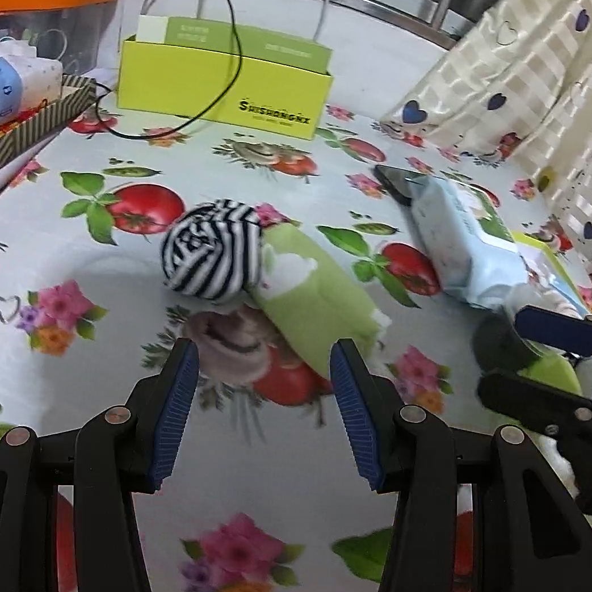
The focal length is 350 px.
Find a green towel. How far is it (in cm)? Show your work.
Location: (306, 294)
Edge pixels: (279, 330), (341, 268)
Size in pixels = sqrt((341 - 279)**2 + (330 - 268)**2) = 88 px
Actual size ~ 5.7 cm
Distance from the camera = focal length * actual size / size in pixels = 350 * 5.7 / 88 = 22.7 cm
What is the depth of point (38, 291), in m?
0.196
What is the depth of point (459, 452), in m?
0.065
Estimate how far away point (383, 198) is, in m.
0.390
